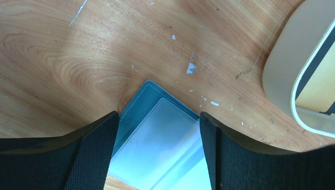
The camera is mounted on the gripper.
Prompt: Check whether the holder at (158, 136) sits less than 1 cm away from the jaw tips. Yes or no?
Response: no

